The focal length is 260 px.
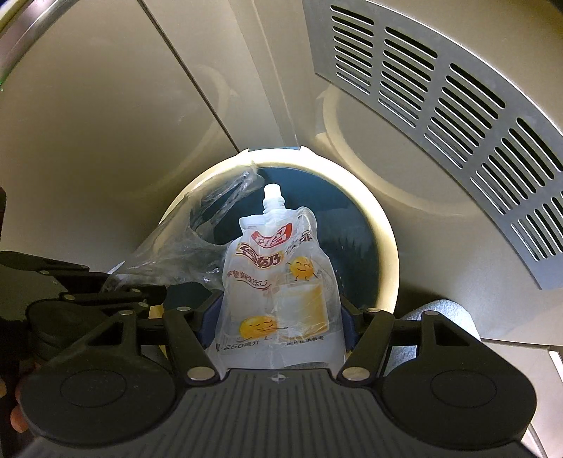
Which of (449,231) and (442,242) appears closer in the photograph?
(449,231)

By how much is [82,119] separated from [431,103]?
0.842 ft

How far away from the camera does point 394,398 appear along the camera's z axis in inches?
1.79

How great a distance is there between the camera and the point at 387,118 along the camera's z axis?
15.7cm

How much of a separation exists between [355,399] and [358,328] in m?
0.053

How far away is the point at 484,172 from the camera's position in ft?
0.358

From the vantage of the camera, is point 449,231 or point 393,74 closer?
point 393,74

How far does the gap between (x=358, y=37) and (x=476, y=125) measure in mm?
81

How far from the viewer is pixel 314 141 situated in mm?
300

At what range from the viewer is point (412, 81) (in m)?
0.111

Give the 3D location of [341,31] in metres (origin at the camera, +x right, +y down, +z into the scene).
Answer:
(0.037, -0.122, 0.119)

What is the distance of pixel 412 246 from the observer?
267 mm

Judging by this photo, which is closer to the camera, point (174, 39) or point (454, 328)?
point (454, 328)

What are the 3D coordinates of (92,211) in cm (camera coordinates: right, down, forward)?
(-21.1, -2.6, 24.0)

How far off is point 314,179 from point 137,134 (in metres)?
0.199

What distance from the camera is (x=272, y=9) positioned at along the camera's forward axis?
14.3 centimetres

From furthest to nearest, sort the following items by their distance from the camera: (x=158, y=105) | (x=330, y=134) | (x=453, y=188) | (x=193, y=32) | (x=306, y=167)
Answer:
(x=306, y=167), (x=330, y=134), (x=158, y=105), (x=193, y=32), (x=453, y=188)

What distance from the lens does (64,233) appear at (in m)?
0.224

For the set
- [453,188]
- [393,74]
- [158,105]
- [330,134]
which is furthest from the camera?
[330,134]

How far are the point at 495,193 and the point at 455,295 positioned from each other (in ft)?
0.576

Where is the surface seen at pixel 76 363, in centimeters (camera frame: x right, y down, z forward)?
(-5.3, 3.3, 4.7)

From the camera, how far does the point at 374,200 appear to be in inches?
10.37

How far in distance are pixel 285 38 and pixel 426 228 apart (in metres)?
0.207
